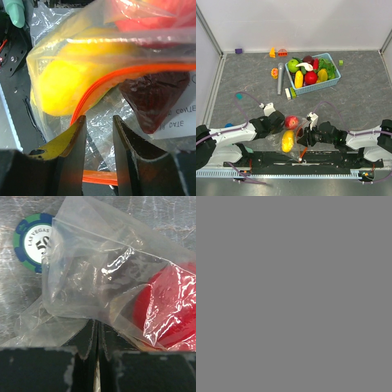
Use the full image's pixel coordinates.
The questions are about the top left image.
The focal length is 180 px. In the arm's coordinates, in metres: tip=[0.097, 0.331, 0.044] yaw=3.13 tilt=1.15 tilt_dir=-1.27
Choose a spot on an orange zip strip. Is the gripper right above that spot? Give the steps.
Orange zip strip: at (182, 67)
Where the gripper would land: (120, 120)
Gap right in the image ≈ 0.064 m
Gap up in the image ≈ 0.040 m
Image right, in the arm's axes = (cos(yaw), sin(yaw)) = (cos(3.13), sin(3.13)) = (-1.000, 0.012)
Image up, in the arm's axes = (-sin(yaw), cos(yaw)) = (-0.012, -1.000)
Move = gap right × image right + gap up × image up = 0.064 × (-1.000, 0.012) + 0.040 × (-0.012, -1.000) = (-0.064, -0.039) m
New position = tip + move = (0.097, 0.331) + (-0.064, -0.039) = (0.033, 0.292) m
Length of the move = √((-0.064)² + (-0.039)²) = 0.075 m
Lined up (within 0.02 m)? 0.075 ≥ 0.02, so no
